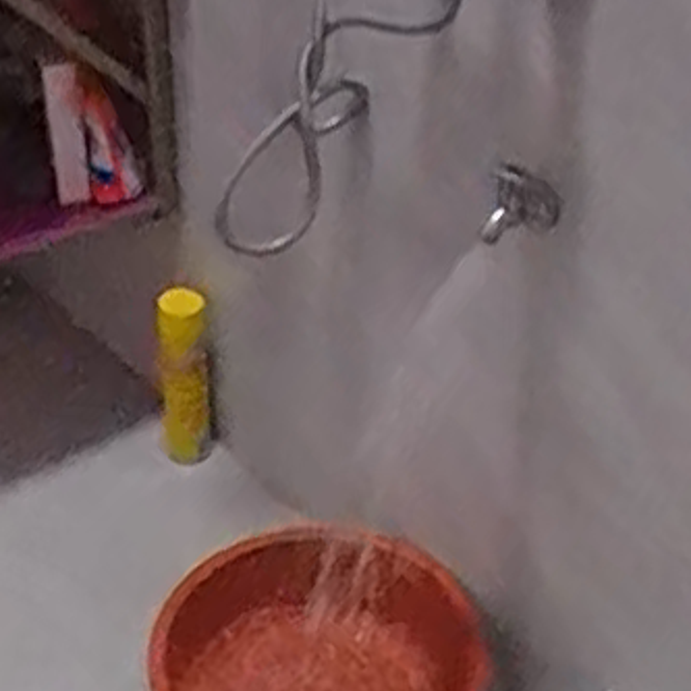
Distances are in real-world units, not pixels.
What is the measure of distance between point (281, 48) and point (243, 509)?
678 millimetres

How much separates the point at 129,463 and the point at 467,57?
94.0cm

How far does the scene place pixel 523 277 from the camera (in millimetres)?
1173

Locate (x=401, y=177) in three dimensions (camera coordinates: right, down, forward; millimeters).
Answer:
(60, -178, 1297)

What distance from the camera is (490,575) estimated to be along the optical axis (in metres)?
1.45

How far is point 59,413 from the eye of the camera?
6.160 feet

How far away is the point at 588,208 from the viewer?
1.09m

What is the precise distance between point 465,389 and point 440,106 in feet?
1.06

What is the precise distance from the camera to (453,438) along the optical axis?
1.39 meters

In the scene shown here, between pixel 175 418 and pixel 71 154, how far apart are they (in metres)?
0.41

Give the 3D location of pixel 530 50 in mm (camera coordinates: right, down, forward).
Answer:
(159, -254, 1054)

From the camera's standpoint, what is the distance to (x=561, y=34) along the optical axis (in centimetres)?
104.2

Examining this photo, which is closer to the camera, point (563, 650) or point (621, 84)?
point (621, 84)

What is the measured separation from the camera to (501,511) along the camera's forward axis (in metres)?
1.39

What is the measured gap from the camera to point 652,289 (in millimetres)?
1144

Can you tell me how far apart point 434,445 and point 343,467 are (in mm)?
185

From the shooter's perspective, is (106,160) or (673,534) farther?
(106,160)

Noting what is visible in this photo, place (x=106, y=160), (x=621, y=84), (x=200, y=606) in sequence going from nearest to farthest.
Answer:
(x=621, y=84)
(x=200, y=606)
(x=106, y=160)

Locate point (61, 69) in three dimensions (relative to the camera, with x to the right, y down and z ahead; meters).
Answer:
(-0.351, -0.341, 1.516)

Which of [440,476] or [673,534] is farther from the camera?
[440,476]

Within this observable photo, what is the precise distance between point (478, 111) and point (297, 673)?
689mm

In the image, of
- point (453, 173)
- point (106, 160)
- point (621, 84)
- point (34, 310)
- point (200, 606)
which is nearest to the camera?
point (621, 84)

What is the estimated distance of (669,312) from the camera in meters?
1.13
